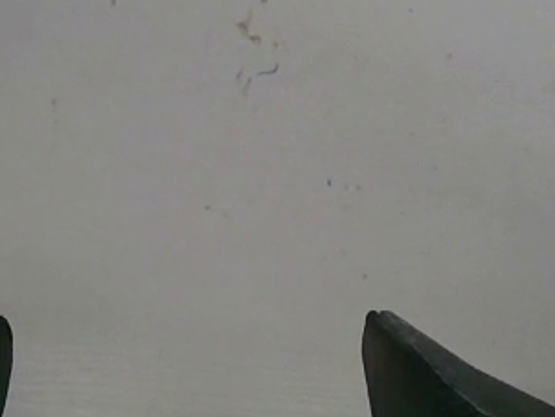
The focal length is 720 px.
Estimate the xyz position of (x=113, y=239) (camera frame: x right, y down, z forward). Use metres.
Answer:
(-0.097, 0.018, 0.417)

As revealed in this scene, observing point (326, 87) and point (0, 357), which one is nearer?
point (0, 357)

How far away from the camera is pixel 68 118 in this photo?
449mm

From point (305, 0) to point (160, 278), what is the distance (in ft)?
0.755

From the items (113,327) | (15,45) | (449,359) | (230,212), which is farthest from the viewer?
(15,45)

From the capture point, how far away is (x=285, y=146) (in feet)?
1.500

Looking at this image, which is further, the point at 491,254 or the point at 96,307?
the point at 491,254

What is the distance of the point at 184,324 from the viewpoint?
400 millimetres

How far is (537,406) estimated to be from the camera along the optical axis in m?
0.098

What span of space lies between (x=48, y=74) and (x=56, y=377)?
0.200m

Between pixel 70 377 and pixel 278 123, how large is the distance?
0.202 metres

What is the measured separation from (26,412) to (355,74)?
29.5 cm

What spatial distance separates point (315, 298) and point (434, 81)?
0.586 feet

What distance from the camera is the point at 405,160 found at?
1.517ft

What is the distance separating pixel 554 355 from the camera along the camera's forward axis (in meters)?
0.417

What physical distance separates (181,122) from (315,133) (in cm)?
8.6

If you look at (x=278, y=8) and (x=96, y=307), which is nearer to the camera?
(x=96, y=307)

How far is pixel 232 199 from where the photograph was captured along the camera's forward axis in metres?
0.437

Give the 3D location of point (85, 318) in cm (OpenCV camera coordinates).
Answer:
(-10.8, 6.2, 39.5)

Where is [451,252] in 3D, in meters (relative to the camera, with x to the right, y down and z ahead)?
(0.103, 0.026, 0.438)

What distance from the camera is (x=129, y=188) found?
0.433m

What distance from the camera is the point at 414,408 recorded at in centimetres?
11.5

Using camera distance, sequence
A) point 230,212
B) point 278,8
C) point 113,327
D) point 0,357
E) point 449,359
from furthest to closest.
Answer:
point 278,8
point 230,212
point 113,327
point 0,357
point 449,359
